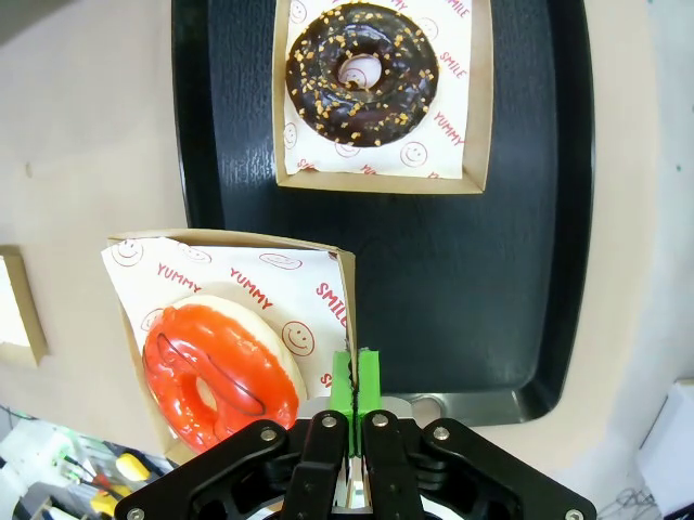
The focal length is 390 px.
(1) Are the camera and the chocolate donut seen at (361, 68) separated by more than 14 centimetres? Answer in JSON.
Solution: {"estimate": true}
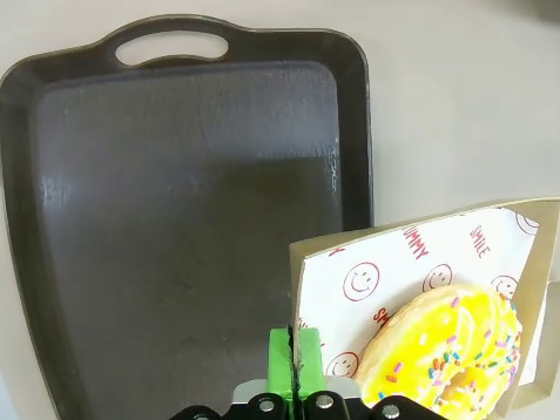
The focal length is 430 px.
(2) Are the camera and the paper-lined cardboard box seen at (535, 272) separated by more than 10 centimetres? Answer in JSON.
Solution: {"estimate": true}
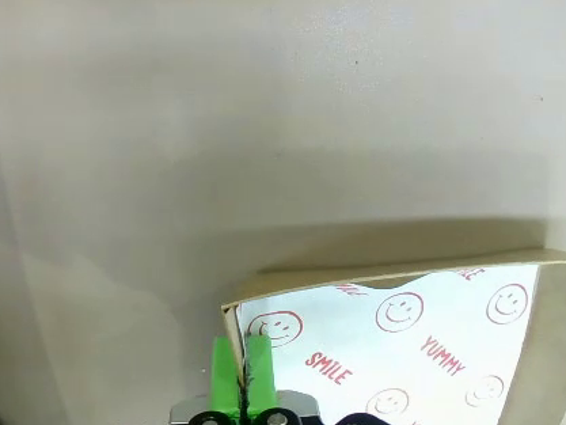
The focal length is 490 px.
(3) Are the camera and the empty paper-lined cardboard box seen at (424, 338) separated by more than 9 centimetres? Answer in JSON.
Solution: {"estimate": true}
